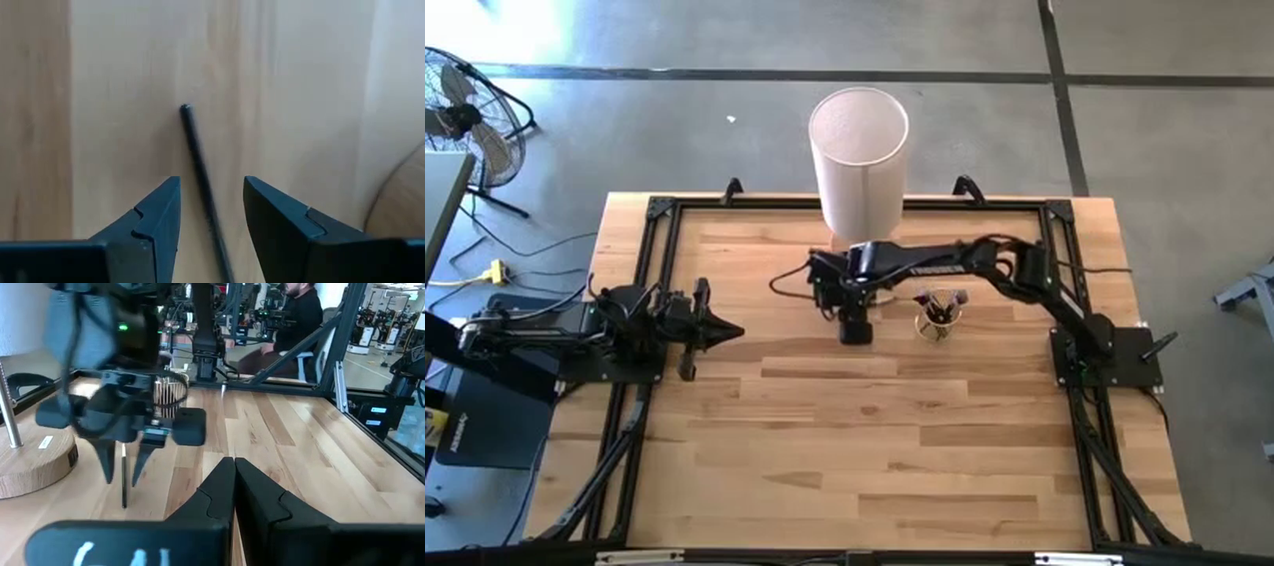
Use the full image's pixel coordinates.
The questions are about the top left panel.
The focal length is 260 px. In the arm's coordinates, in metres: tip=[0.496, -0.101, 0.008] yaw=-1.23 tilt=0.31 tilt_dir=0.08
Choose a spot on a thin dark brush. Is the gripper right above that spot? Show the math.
Thin dark brush: pixel (199, 168)
Spot straight below the gripper: (215, 184)
Offset right in the picture ~ -0.008 m
Offset up in the picture ~ 0.007 m
Picture right, in the arm's axes = (cos(yaw), sin(yaw)) = (cos(-1.23), sin(-1.23)) = (0.334, -0.942)
Picture up, in the arm's axes = (-sin(yaw), cos(yaw)) = (0.942, 0.334)
Move = offset right * picture right + offset up * picture up = -0.008 * (0.334, -0.942) + 0.007 * (0.942, 0.334) = (0.004, 0.010) m
Target = tip + move = (0.496, -0.101) + (0.004, 0.010) = (0.500, -0.091) m
Distance to move = sqrt(0.004**2 + 0.010**2) = 0.011 m
Lined up (within 0.02 m)? 0.011 < 0.02, so yes
